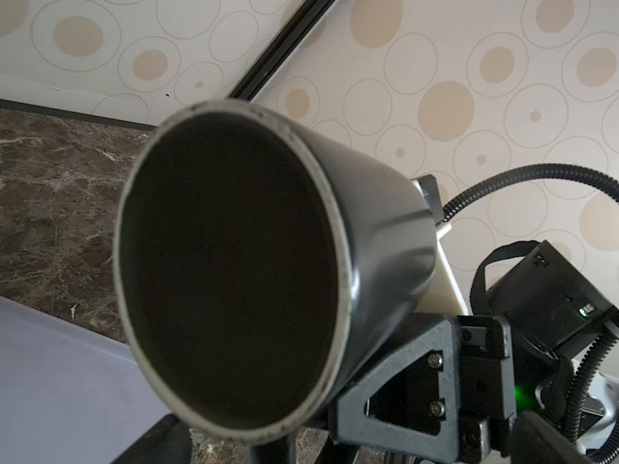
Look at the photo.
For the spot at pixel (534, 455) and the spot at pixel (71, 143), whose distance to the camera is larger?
spot at pixel (71, 143)
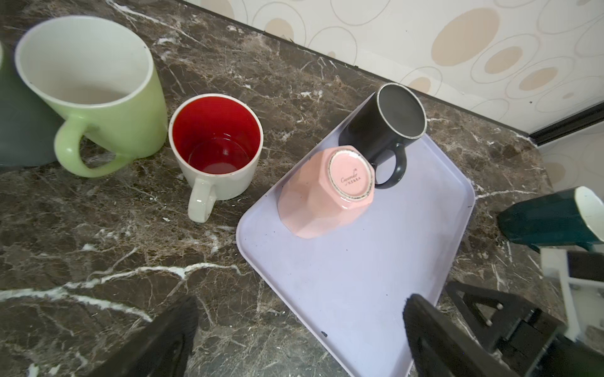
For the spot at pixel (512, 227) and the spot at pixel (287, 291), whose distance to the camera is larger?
spot at pixel (512, 227)
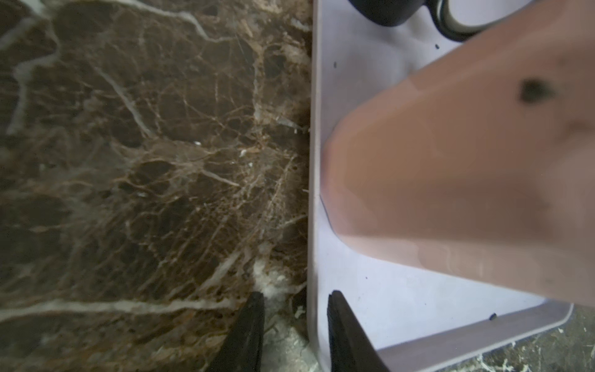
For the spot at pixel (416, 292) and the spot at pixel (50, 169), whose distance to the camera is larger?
spot at pixel (416, 292)
